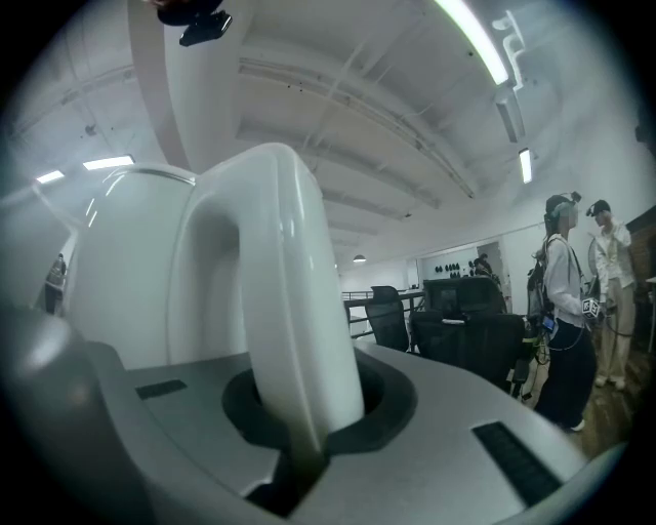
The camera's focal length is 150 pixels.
Let me check the distance from the spot at pixel (x=369, y=219) to the spot at pixel (x=408, y=285).
1. 1.56m 2. 2.75m
2
The spot at pixel (x=299, y=118) and the spot at pixel (x=408, y=285): which is further from the camera?
1. the spot at pixel (x=299, y=118) 2. the spot at pixel (x=408, y=285)
2
Find the distance between the spot at pixel (x=334, y=211) and the camera.
1. 0.87m 2. 2.80m 3. 5.01m 4. 1.56m
3
At what distance from the camera does the spot at pixel (x=387, y=178) appear?
1. 1.73m 2. 3.26m 3. 6.14m 4. 11.56m
2
What's the depth of the spot at pixel (x=369, y=219) in this frame?
1. 5.59m 2. 12.18m
1
How far is the spot at pixel (x=376, y=239) from the spot at pixel (x=396, y=132)?
1. 2.02m 2. 4.21m
2
From this vantage point, how far off is the spot at pixel (x=376, y=239)?
1. 5.85m 2. 9.79m
1
